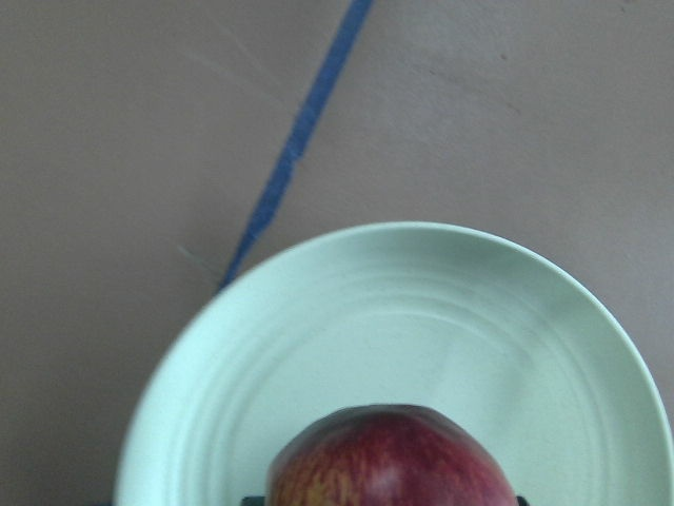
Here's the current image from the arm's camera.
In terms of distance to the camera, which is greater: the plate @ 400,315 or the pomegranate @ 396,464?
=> It's the plate.
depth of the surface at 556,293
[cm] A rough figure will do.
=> It's roughly 21 centimetres from the lens.
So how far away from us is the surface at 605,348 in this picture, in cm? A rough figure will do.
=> About 21 centimetres.
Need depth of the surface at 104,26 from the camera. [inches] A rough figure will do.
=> I'd estimate 9 inches.
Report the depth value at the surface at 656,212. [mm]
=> 248 millimetres or so.
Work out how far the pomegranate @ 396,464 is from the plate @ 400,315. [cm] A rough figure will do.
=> 9 centimetres
